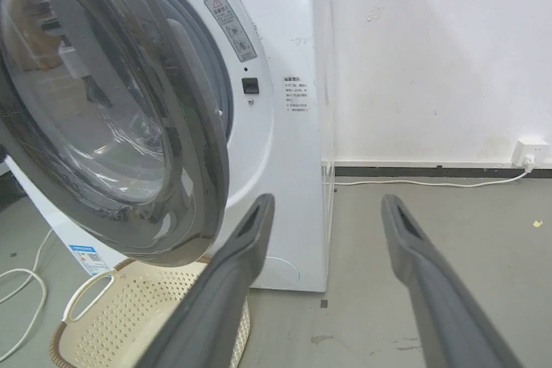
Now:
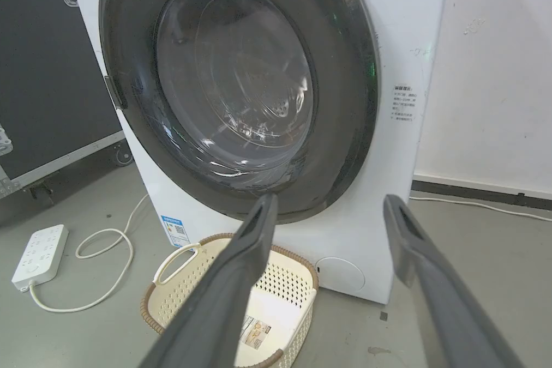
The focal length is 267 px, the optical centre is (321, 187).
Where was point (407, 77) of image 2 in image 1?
[294, 67]
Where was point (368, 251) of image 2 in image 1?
[296, 244]
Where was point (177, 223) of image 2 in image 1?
[89, 251]
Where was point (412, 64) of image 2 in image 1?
[295, 53]
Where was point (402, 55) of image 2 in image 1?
[284, 45]
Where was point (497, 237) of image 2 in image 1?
[422, 209]
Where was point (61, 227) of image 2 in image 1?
out of view
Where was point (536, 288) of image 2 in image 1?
[458, 250]
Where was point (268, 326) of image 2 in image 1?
hidden
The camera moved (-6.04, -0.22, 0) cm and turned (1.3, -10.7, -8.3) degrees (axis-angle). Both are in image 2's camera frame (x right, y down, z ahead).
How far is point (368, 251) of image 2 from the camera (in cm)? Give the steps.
In image 1: (296, 244)
Lens distortion: small
Without the rotation = (296, 244) rotated by (-1.3, 10.7, 8.3) degrees = (337, 250)
Disparity in x = 337 − 368 = -31 px
Pixels from centre = 337 − 321 = 16 px
Depth = (focal length × move right − pixels from centre × move ahead) / disparity = (267 × (-6.04) − 16 × 0) / (-31) = (-1612.68 − 0) / (-31) = -1612.68 / (-31) = 52.0 cm
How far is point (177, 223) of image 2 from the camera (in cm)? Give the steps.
In image 1: (89, 251)
Lens distortion: too large to triangulate
Depth ≈ 68.4 cm
